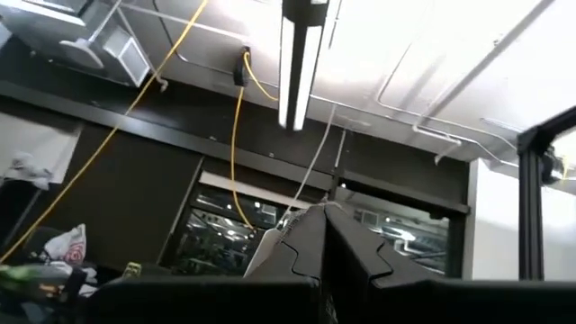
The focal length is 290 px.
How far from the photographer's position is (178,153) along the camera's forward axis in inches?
137.46

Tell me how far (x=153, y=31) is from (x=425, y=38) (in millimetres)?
2593

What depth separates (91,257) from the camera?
3090mm

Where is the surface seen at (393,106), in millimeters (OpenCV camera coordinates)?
(985, -556, 2774)

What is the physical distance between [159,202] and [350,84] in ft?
8.002

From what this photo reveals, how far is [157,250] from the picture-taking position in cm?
314.3

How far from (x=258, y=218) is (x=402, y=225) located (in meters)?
1.620

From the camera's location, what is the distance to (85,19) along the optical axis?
8.312 ft

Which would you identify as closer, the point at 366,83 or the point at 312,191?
the point at 366,83

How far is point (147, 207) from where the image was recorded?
329.0cm

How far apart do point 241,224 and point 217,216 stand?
11.91 inches

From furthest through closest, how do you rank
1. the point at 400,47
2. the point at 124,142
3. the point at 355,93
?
the point at 124,142 → the point at 355,93 → the point at 400,47

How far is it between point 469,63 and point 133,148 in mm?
3524

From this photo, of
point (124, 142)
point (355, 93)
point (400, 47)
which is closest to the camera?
point (400, 47)

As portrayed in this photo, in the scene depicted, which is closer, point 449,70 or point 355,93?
point 449,70

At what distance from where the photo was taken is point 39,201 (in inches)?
127.62

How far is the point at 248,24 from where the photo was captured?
249.8 centimetres

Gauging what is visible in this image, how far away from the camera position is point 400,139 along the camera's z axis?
127.52 inches

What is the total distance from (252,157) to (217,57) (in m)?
1.160

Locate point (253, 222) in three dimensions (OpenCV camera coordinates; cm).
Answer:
(-42.2, 65.6, 330.9)

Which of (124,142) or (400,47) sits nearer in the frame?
(400,47)

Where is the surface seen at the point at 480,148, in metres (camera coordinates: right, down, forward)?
(1.900, -0.160, 2.894)

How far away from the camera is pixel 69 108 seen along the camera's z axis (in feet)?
11.448
